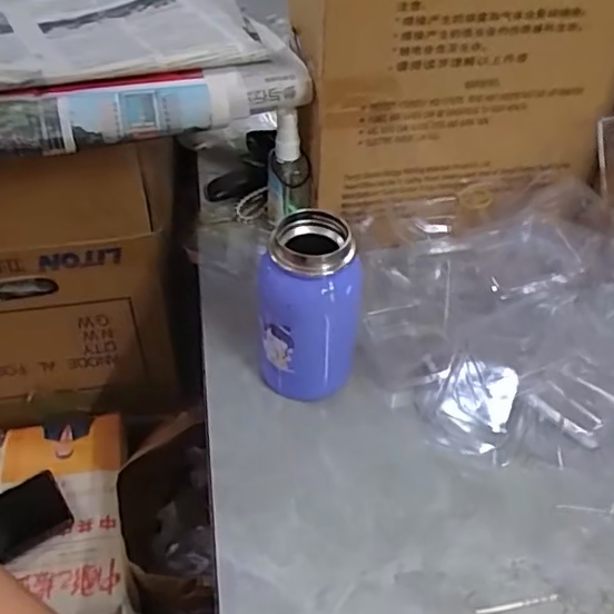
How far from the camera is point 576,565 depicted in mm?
421

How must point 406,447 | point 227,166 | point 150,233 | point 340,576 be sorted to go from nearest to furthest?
point 340,576, point 406,447, point 150,233, point 227,166

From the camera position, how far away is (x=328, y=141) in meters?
0.561

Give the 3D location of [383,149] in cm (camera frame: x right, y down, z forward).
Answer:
(6.8, -14.0, 56.7)

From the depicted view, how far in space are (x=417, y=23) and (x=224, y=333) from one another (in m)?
0.297

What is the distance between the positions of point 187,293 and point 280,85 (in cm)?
28.1

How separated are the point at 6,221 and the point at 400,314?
1.275 ft

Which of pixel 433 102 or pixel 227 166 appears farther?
pixel 227 166

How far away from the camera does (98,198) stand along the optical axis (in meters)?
0.619

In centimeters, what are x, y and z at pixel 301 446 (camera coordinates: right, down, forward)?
(-0.4, 10.6, 48.6)

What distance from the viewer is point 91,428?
811 mm

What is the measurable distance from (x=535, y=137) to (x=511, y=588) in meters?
0.393

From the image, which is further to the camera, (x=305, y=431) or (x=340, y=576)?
(x=305, y=431)

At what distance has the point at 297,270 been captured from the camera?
0.421m

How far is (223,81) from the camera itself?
1.739ft

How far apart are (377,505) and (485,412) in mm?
115

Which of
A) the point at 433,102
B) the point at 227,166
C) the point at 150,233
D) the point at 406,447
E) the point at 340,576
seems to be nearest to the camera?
the point at 340,576

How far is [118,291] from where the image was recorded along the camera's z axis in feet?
2.351

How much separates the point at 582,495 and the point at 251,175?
45.6 centimetres

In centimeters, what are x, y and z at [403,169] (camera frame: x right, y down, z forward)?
(8.9, -12.6, 58.8)

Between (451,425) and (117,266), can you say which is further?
(117,266)

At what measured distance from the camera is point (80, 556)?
688mm

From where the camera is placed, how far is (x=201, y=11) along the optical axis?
61.4 centimetres
